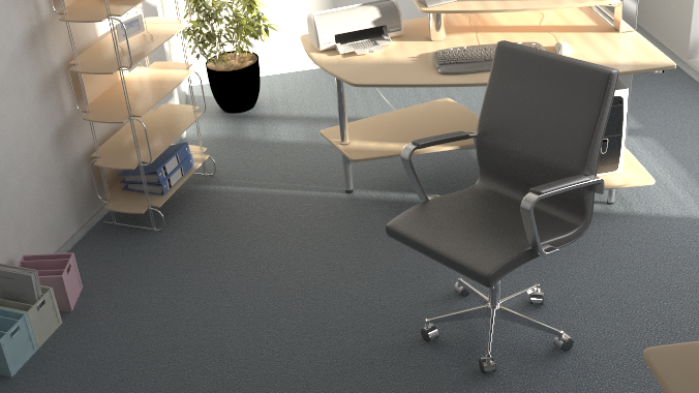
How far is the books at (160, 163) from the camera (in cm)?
477.5
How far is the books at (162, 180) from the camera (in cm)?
479.7
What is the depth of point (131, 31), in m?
4.38
